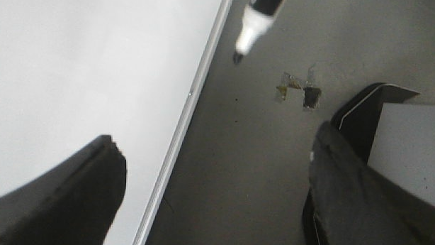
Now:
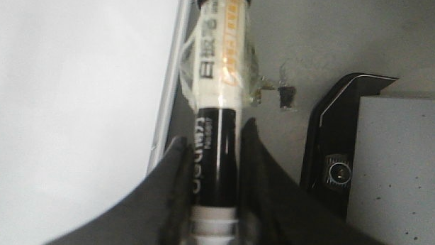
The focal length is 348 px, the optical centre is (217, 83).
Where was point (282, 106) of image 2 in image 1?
[305, 105]
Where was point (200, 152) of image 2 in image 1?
moved
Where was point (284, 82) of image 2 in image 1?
[311, 83]
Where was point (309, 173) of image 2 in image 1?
hidden
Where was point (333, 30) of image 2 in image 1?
[367, 39]
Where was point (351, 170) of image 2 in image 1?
hidden
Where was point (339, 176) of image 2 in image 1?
hidden
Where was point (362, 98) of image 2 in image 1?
[385, 104]
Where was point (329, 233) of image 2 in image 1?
on the gripper
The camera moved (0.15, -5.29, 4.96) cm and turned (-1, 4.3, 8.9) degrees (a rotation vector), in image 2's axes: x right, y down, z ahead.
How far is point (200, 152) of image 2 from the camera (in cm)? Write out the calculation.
Match in image 1: it moved, so can't triangulate
Depth by eye: about 11.0 cm
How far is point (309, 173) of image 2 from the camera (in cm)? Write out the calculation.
Match in image 1: hidden, so can't triangulate
Depth by eye: about 84.6 cm
